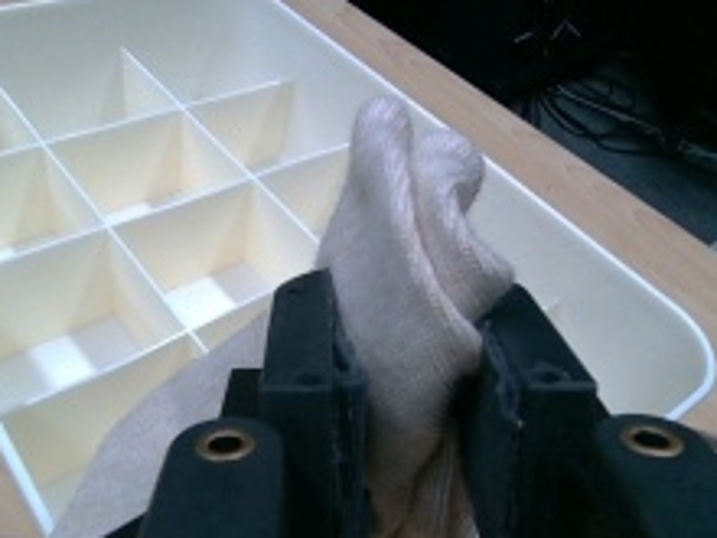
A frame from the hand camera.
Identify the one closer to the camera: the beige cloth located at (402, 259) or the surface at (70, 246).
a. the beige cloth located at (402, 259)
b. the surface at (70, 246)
a.
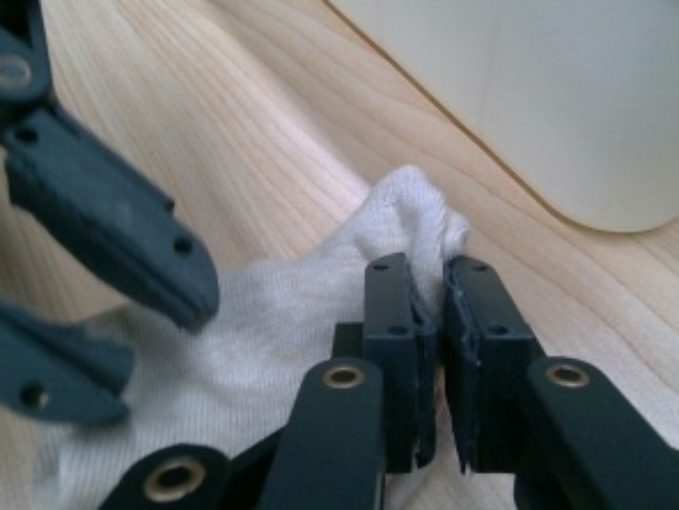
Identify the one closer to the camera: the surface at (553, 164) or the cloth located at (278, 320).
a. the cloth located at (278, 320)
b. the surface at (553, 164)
a.
